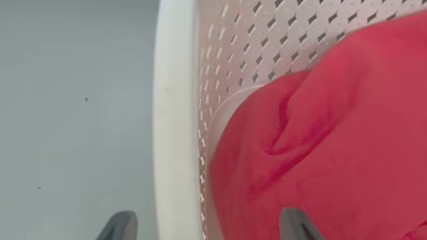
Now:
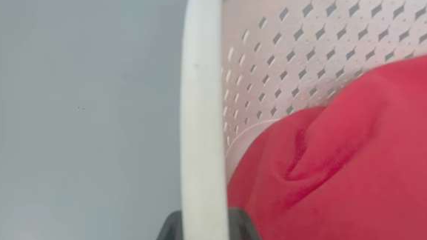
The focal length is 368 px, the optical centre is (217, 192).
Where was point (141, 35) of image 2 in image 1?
[108, 179]
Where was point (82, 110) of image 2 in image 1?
out of view
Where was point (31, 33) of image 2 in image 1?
out of view
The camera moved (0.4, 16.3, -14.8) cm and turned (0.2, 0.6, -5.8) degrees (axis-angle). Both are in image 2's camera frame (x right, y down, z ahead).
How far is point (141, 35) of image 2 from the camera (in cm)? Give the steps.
Same point in image 1: (108, 179)
Lens distortion: small
Corrected for the turn = (108, 179) rotated by (-0.2, -0.6, 5.8) degrees = (106, 169)
Disparity in y = 169 - 35 = 134 px
Pixels from centre = 169 - 192 = -23 px
Depth = (focal length × move down - pixels from centre × move ahead) / disparity = (368 × 16.3 - (-23) × (-14.8)) / 134 = (5998.4 - 340.4) / 134 = 5658 / 134 = 42.2 cm
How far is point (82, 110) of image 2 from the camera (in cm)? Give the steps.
Same point in image 1: out of view, so can't triangulate
Depth by eye ≈ 39.5 cm
